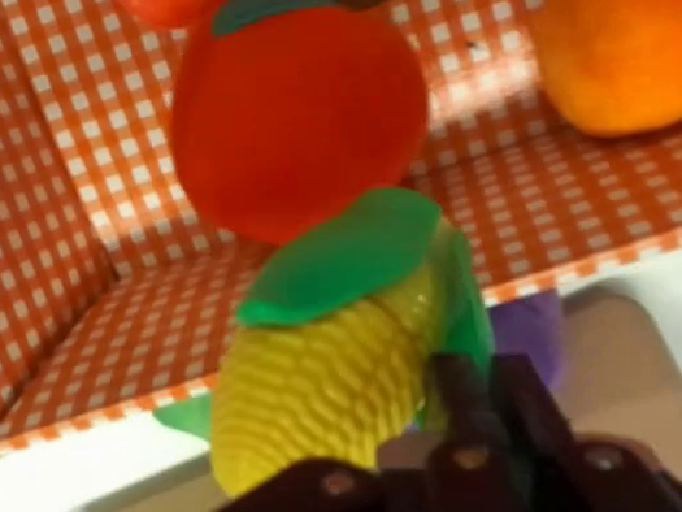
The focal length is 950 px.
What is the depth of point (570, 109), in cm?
29.2
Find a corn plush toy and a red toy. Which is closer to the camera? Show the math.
Corn plush toy: pixel (364, 302), depth ≈ 17.4 cm
Red toy: pixel (300, 107), depth ≈ 26.8 cm
Compare the depths: 17.4 < 26.8
Answer: corn plush toy
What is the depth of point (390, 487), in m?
0.129
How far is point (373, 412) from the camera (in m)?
0.164
